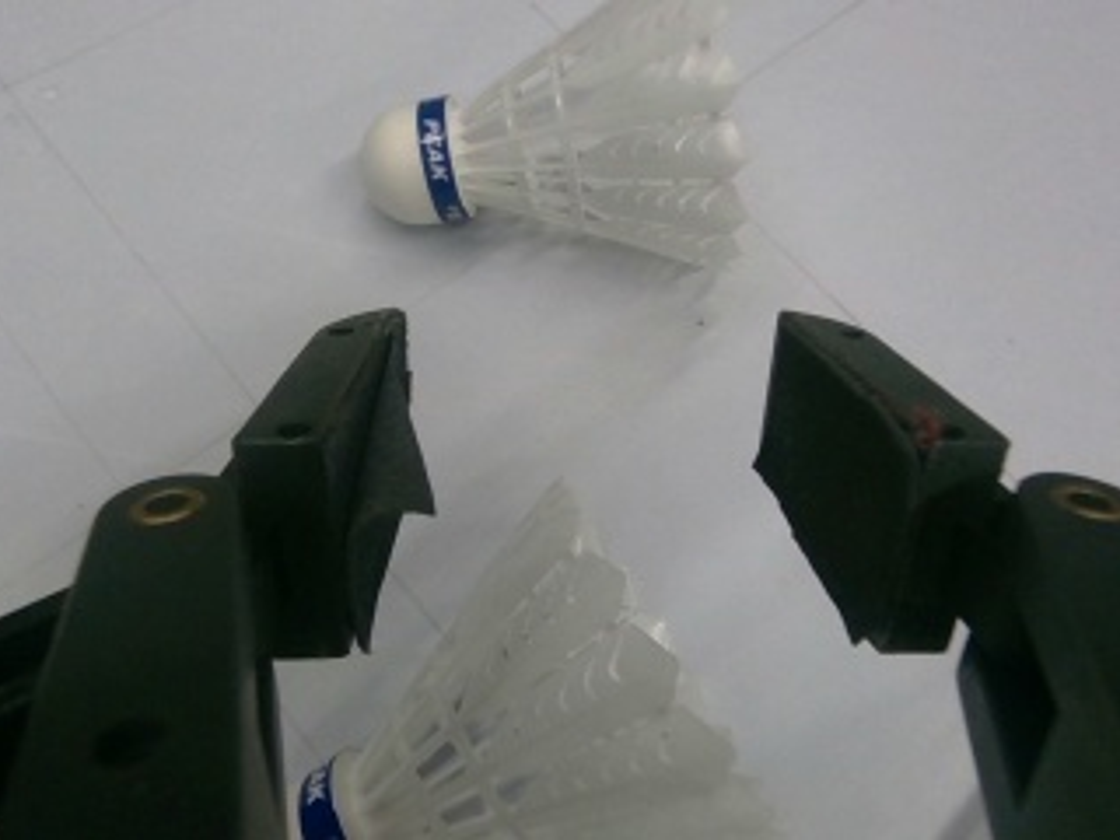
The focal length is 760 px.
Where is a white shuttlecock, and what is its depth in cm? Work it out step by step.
Location: (593, 148)
Endpoints: (369, 133), (736, 133)
Span in the image = 736 − 369 = 367 px
Actual span ≈ 7.8 cm
Depth = focal length × actual span ÷ span in the image = 760 × 7.8 ÷ 367 = 16.2 cm
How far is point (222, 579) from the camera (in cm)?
6.5
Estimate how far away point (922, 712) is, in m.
0.156
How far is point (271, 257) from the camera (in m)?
0.175
